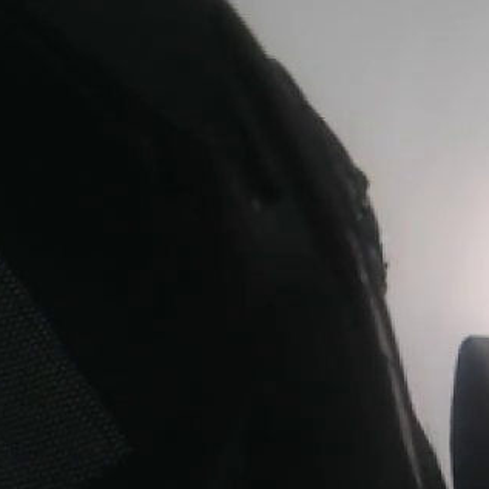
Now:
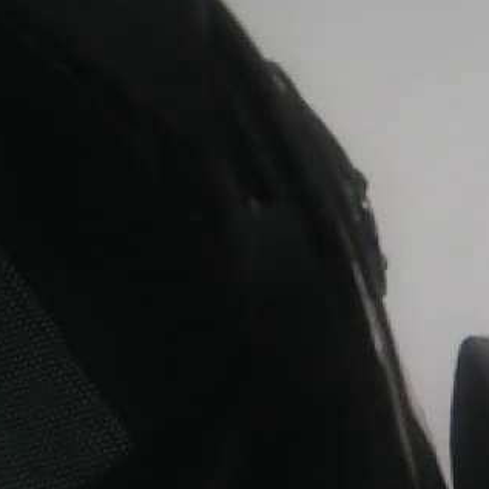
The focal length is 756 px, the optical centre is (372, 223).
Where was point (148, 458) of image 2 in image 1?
on the gripper
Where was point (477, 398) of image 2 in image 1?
on the gripper
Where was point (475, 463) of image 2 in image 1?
on the gripper
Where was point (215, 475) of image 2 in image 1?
on the gripper
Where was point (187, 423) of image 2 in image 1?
on the gripper
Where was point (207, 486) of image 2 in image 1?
on the gripper
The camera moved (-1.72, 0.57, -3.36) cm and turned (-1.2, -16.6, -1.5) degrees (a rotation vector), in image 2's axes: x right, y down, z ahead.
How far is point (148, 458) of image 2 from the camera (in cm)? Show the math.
Same point in image 1: it moves with the camera, so can't triangulate
Depth ~ 7.8 cm
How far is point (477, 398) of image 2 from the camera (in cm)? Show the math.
Same point in image 1: it moves with the camera, so can't triangulate
Depth ~ 10.5 cm
